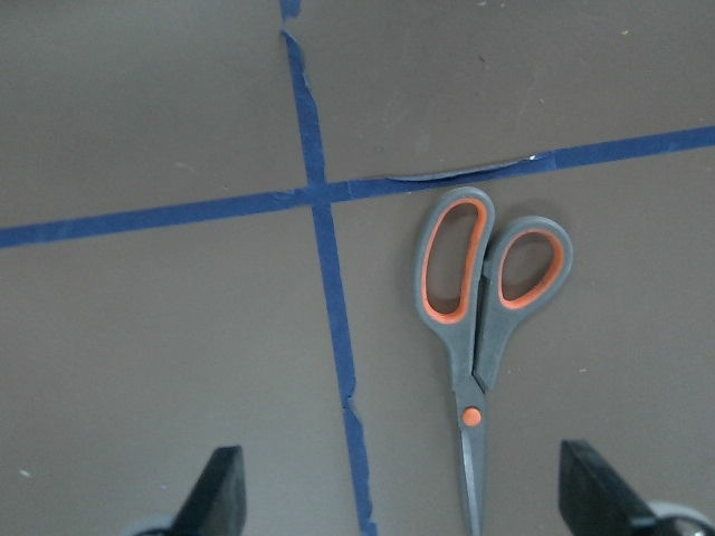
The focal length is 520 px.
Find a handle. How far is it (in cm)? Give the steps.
Position in the image: (455, 326)
Opposite edges: (414, 278), (478, 287)
Span in pixels = sqrt((478 - 414)^2 + (287 - 278)^2) = 65 px
Real span: about 3.3 cm
Distance = focal length * real span / span in pixels = 520 * 3.3 / 65 = 26.4 cm
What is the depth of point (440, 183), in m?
0.261
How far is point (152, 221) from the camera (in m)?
0.260
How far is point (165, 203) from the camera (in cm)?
25.9
